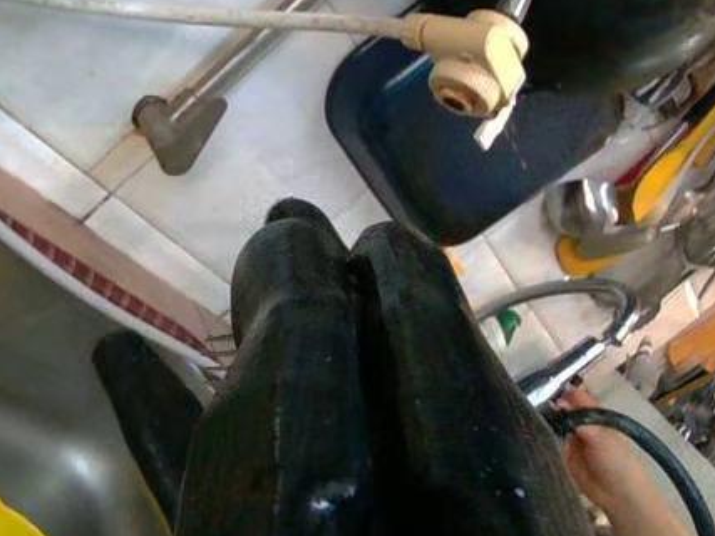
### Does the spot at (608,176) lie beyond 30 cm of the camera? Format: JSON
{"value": true}

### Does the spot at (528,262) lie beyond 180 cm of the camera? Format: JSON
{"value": false}

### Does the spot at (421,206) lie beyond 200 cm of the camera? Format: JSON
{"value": false}

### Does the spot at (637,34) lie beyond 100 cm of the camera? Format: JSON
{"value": false}

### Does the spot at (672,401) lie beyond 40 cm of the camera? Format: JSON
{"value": true}

